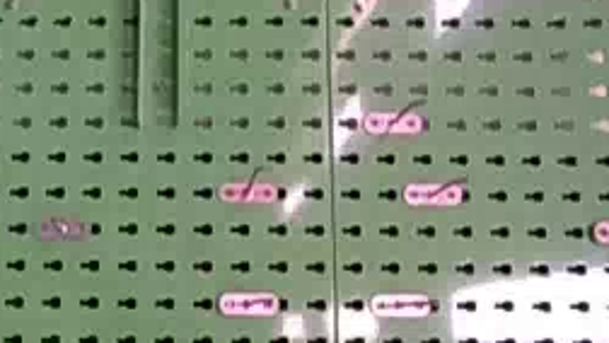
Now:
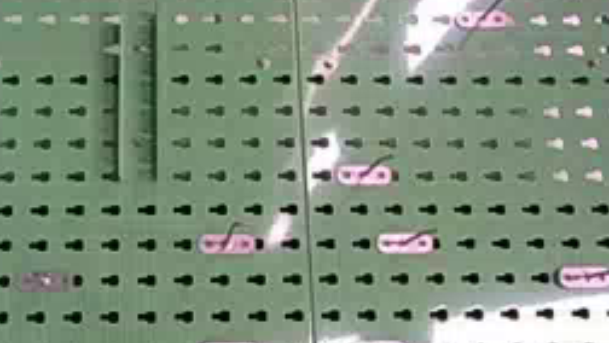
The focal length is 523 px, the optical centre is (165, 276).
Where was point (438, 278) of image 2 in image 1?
[466, 232]
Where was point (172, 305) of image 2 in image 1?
[191, 255]
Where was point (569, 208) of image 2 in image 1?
[608, 160]
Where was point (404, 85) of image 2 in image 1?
[439, 29]
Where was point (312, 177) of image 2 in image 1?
[339, 125]
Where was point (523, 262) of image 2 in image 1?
[556, 215]
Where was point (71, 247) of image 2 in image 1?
[89, 195]
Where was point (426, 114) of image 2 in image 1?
[461, 59]
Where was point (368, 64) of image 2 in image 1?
[401, 5]
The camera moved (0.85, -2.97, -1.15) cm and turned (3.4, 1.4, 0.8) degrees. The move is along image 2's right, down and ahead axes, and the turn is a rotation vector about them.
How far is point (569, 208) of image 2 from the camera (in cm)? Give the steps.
Match in image 1: (608, 160)
Lens distortion: small
With the camera's turn undone = (608, 160) rotated by (-3.4, -1.4, -0.8) degrees = (580, 188)
Parallax in y = 188 - 208 = -20 px
Pixels from centre = 188 - 276 = -88 px
Depth = (focal length × move down - pixels from centre × move ahead) / parallax = (523 × (-2.97) - (-88) × (-1.15)) / (-20) = (-1553.31 - 101.2) / (-20) = -1654.51 / (-20) = 82.7 cm
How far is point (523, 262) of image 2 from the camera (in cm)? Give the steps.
Match in image 1: (556, 215)
Lens distortion: small
With the camera's turn undone = (556, 215) rotated by (-3.4, -1.4, -0.8) degrees = (534, 242)
Parallax in y = 242 - 262 = -20 px
Pixels from centre = 242 - 276 = -34 px
Depth = (focal length × move down - pixels from centre × move ahead) / parallax = (523 × (-2.97) - (-34) × (-1.15)) / (-20) = (-1553.31 - 39.1) / (-20) = -1592.41 / (-20) = 79.6 cm
